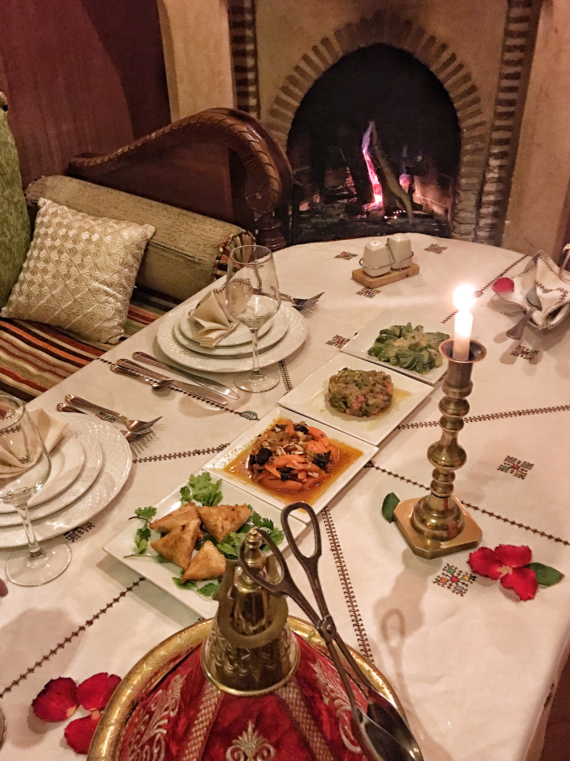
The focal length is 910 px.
From the camera, how far is the dinner knife seen at column 175, row 383 in m? Tell me briefly.
That's 1.46 m.
Camera distance of the stacked white plate seen at column 232, row 344 in m? Tell me briefly.
Maybe 1.51 m.
the depth at the spot at column 307, row 390 in m? Tell me briefly.
About 1.40 m from the camera.
